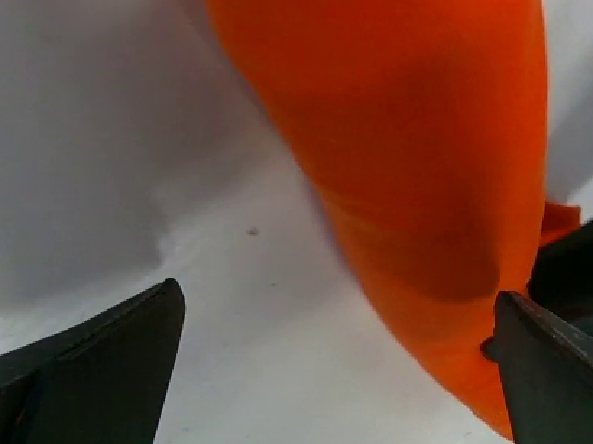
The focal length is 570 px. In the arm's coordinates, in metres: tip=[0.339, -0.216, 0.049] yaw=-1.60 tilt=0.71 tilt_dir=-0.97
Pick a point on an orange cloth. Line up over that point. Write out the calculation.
Orange cloth: at (405, 100)
Where the gripper would land: (269, 241)
Error right in the picture: about 0.015 m
Error up in the picture: about 0.052 m
Picture right, in the arm's axes = (cos(yaw), sin(yaw)) = (cos(-1.60), sin(-1.60)) = (-0.029, -1.000)
Picture up, in the arm's axes = (-sin(yaw), cos(yaw)) = (1.000, -0.029)
Move = error right * picture right + error up * picture up = 0.015 * (-0.029, -1.000) + 0.052 * (1.000, -0.029) = (0.052, -0.017) m
New position = tip + move = (0.339, -0.216) + (0.052, -0.017) = (0.391, -0.233) m
Distance to move = sqrt(0.052^2 + (-0.017)^2) = 0.055 m
Lined up before moving (within 0.02 m)? 0.055 >= 0.02, so no
